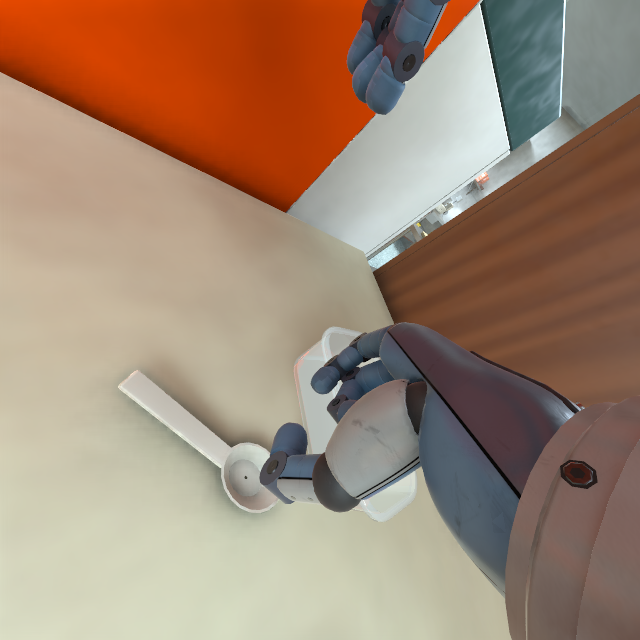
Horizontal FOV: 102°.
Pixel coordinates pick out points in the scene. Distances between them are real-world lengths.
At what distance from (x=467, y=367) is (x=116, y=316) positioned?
213 millimetres

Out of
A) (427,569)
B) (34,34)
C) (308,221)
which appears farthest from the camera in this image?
(308,221)

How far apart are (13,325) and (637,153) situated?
25.36 inches

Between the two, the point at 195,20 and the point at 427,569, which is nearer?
the point at 195,20

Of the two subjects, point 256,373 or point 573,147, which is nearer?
point 256,373

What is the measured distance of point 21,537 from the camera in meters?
0.116

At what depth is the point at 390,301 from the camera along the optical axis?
54.6 cm

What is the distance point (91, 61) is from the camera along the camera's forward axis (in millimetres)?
221

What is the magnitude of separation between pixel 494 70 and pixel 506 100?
0.081 meters

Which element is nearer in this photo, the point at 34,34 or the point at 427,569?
the point at 34,34

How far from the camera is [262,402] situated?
0.232 metres

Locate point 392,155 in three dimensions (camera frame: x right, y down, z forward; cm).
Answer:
(14.8, -33.7, 53.1)

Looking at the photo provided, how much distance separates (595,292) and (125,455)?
53.6 cm

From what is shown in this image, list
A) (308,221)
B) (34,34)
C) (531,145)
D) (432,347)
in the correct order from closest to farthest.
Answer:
(432,347) → (34,34) → (308,221) → (531,145)

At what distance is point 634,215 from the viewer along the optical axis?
33.1cm

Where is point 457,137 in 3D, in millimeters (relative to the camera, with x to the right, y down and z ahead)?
(285, -378, 537)

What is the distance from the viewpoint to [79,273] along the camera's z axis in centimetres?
17.6

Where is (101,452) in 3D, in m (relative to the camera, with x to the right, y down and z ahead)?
(-0.123, 0.074, 0.146)

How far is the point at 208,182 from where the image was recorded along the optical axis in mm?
313

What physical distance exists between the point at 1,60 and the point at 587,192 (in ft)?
2.117

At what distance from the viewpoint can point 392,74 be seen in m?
0.100

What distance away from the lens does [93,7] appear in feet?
0.645

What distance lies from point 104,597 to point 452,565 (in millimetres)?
369
